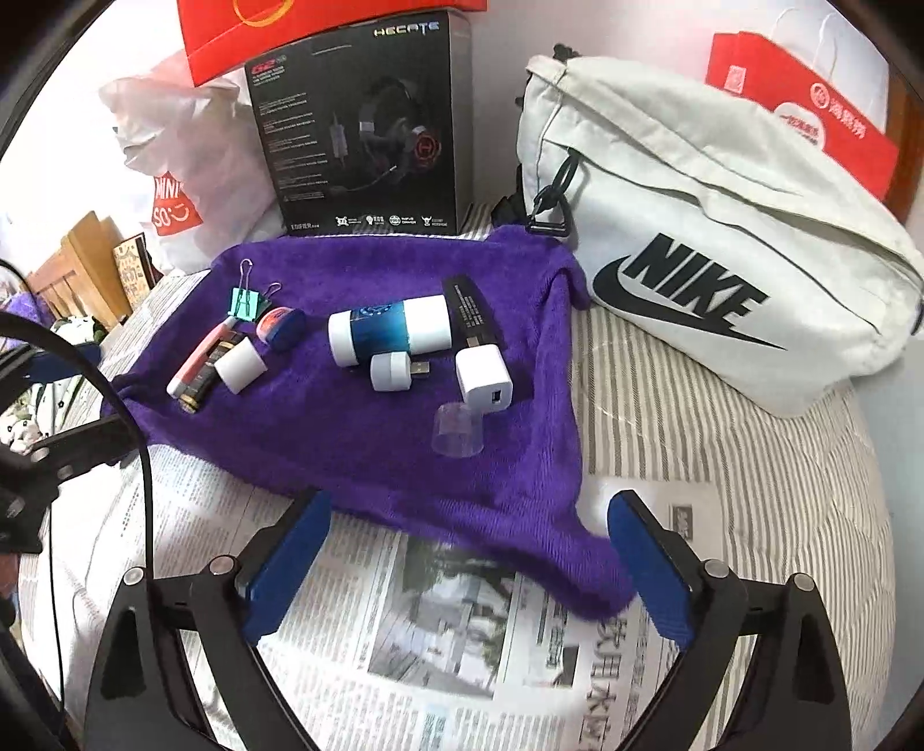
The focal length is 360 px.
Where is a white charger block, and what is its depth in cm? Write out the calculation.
Location: (485, 384)
Opposite edges: (476, 347), (492, 412)
Apparent size = √((492 - 476)² + (412 - 347)²) = 67 px
Physical size ≈ 3.8 cm
Depth = focal length · physical size / apparent size = 360 · 3.8 / 67 = 20.4 cm
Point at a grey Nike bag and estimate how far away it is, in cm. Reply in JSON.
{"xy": [720, 233], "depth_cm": 15.9}
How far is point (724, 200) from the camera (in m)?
0.156
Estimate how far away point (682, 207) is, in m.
0.169
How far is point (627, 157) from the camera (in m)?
0.177
